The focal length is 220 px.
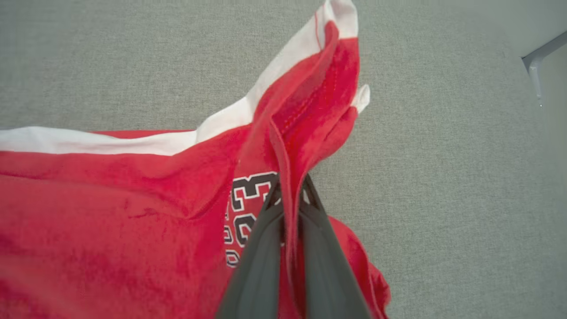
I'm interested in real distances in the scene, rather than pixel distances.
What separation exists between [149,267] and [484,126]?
35.1cm

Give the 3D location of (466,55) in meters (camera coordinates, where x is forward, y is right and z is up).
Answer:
(0.265, 0.230, 0.129)

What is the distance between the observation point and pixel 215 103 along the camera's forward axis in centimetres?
19.8

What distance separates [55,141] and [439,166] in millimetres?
335

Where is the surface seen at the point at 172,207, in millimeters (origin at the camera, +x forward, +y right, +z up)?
(160, -81, -36)

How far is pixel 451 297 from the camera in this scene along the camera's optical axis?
0.629 feet

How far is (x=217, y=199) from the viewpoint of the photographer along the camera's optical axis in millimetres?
163

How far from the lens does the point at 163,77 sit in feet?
0.652

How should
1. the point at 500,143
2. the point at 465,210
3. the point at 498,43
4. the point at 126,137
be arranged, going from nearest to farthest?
the point at 126,137
the point at 465,210
the point at 500,143
the point at 498,43

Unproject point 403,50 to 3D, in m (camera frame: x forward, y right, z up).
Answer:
(0.249, 0.140, 0.125)

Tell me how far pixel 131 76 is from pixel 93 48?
0.053m

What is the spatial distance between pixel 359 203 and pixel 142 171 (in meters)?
0.179

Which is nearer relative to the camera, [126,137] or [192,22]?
[126,137]

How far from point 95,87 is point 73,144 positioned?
59 mm

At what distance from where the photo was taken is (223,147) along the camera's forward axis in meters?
0.164

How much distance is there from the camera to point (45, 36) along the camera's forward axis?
198 mm

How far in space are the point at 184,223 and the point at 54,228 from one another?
0.293ft

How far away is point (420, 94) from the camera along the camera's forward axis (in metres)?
0.234

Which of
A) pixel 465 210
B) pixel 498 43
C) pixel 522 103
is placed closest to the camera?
pixel 465 210

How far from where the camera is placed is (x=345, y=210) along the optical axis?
0.629 ft

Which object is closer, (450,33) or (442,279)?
(442,279)

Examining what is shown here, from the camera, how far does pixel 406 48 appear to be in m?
0.251
